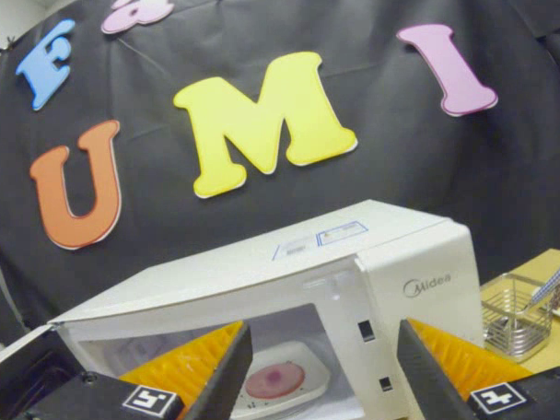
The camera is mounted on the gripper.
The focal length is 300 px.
**Need the closer of the plate at (314, 374) and the spot at pixel (100, 36) to the camera.
(A) the spot at pixel (100, 36)
(B) the plate at (314, 374)**
B

**Give me the range from the camera to the spot at pixel (384, 193).
(A) 1005 mm
(B) 562 mm**
B

**how far the spot at pixel (270, 65) from the spot at pixel (246, 233)
(A) 421 mm
(B) 694 mm
(C) 1145 mm**
A

**please estimate depth for the spot at pixel (485, 60)
(A) 2001 mm
(B) 1027 mm
(C) 527 mm**
C

**From this vantage point, how far off is the spot at pixel (270, 65)?
(A) 250 mm
(B) 163 mm
(C) 589 mm
(D) 384 mm**
C

**i need the depth for the spot at pixel (198, 62)
(A) 597 mm
(B) 313 mm**
A

**From this vantage point, how far off is the spot at pixel (85, 160)?
(A) 602 mm
(B) 867 mm**
A

**Guess how far the spot at pixel (246, 233) is from the lens.
(A) 590 mm
(B) 144 mm
(C) 291 mm
(D) 71 mm**
A

